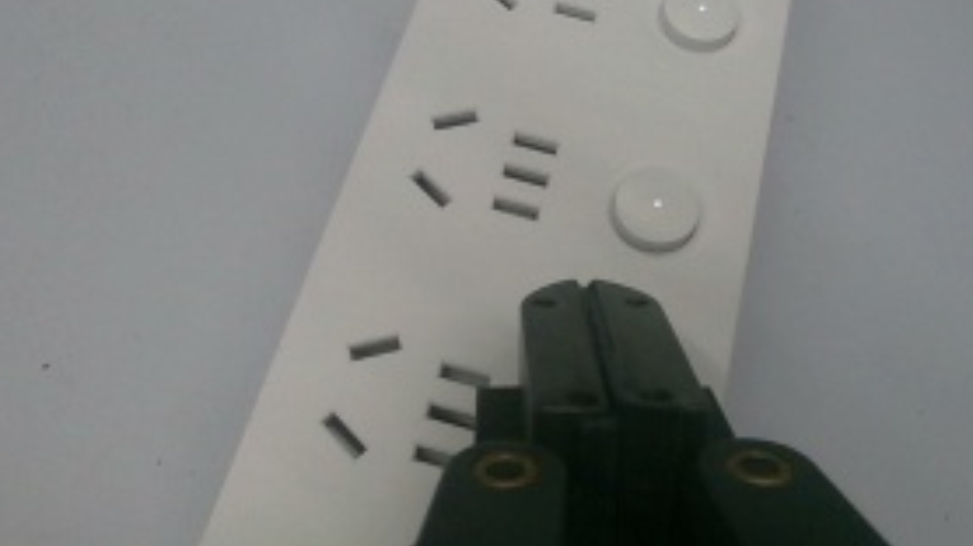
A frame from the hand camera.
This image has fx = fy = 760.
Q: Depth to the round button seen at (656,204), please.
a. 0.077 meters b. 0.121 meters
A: b
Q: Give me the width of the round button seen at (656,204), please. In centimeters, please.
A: 1.4 centimeters
